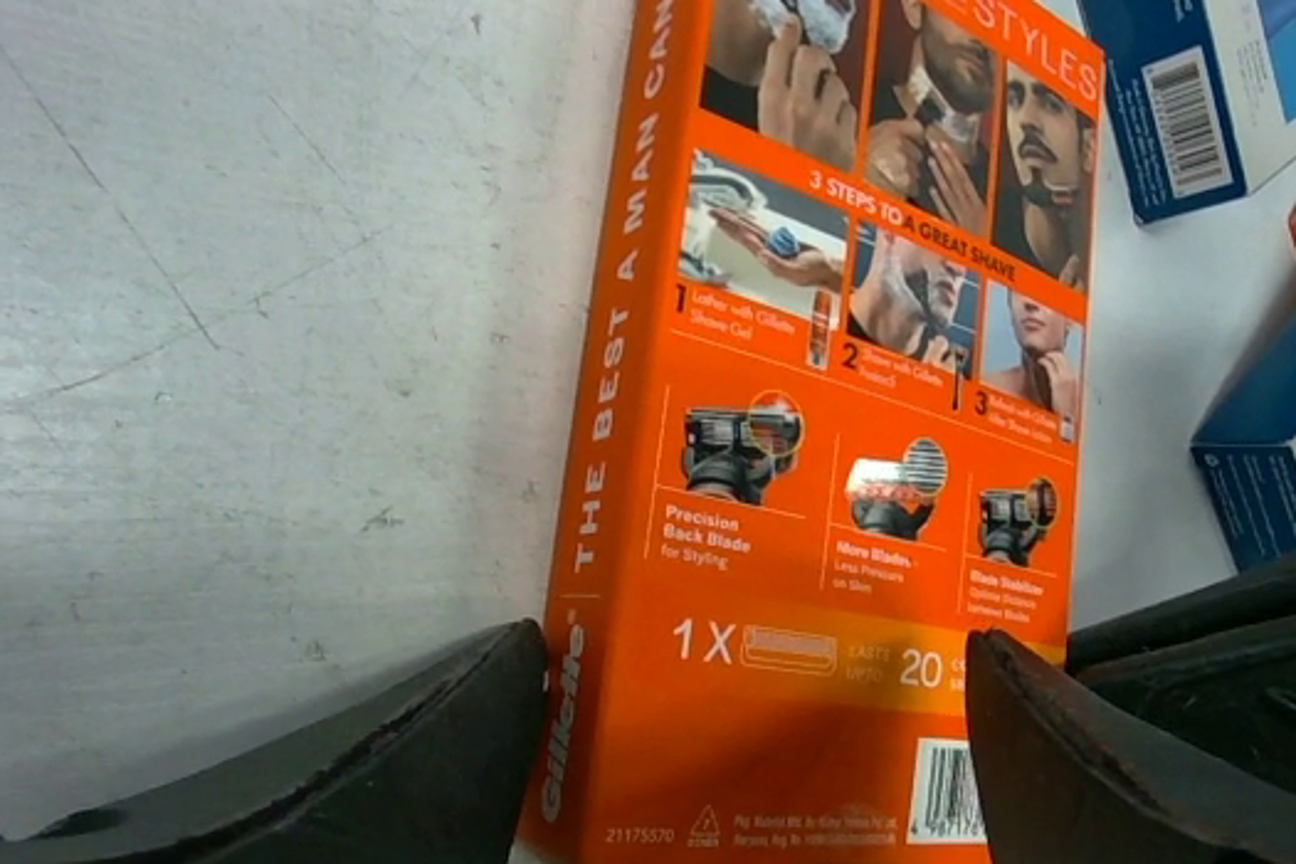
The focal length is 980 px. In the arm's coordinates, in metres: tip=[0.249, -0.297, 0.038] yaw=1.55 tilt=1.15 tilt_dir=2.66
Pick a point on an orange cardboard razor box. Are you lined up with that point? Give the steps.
Orange cardboard razor box: pixel (820, 475)
Spot straight below the gripper: (750, 645)
Gap right in the image ≈ 0.013 m
Gap up in the image ≈ 0.027 m
Image right, in the arm's axes = (cos(yaw), sin(yaw)) = (cos(1.55), sin(1.55)) = (0.021, 1.000)
Image up, in the arm's axes = (-sin(yaw), cos(yaw)) = (-1.000, 0.021)
Move = gap right × image right + gap up × image up = 0.013 × (0.021, 1.000) + 0.027 × (-1.000, 0.021) = (-0.027, 0.014) m
Target = tip + move = (0.249, -0.297) + (-0.027, 0.014) = (0.222, -0.283) m
Distance to move = √((-0.027)² + 0.014²) = 0.030 m
Lined up (within 0.02 m)? 0.030 ≥ 0.02, so no
